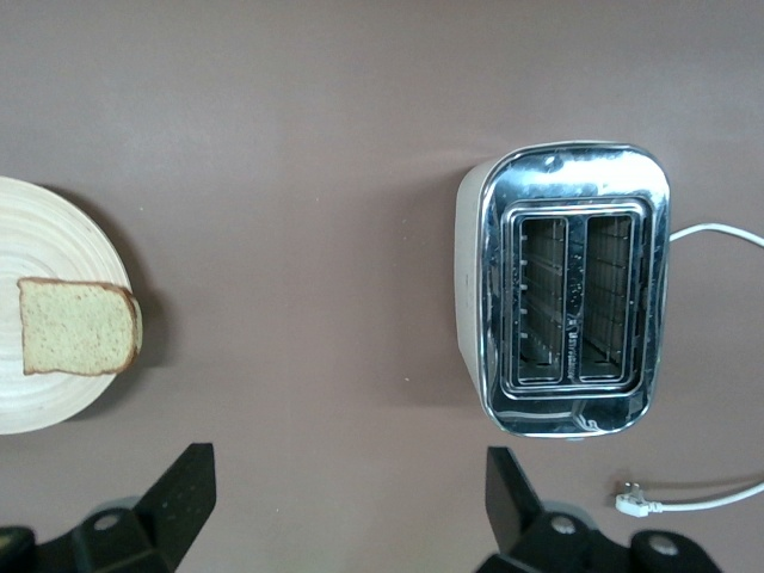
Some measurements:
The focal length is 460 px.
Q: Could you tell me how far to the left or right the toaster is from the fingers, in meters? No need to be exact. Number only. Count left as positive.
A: -0.16
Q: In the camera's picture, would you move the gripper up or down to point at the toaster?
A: up
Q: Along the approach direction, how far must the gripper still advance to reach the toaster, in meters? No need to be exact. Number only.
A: 0.23
